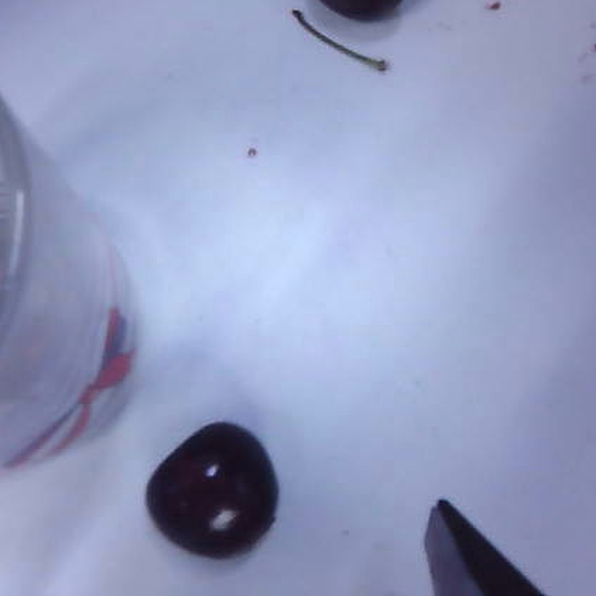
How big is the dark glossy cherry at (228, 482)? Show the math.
Physical span ≈ 2.8 cm
Edge pixels: (171, 539), (263, 448)
Span in pixels = √((263 − 171)² + (539 − 448)²) = 129 px
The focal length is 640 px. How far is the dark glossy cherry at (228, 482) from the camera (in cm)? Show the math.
Distance = focal length × physical span / span in pixels = 640 × 2.8 / 129 = 13.9 cm
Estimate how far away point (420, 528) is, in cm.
15.8
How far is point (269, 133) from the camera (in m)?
0.185
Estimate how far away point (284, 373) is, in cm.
16.8
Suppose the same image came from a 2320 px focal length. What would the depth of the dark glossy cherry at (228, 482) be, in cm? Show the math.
Distance = focal length × physical span / span in pixels = 2320 × 2.8 / 129 = 50.4 cm
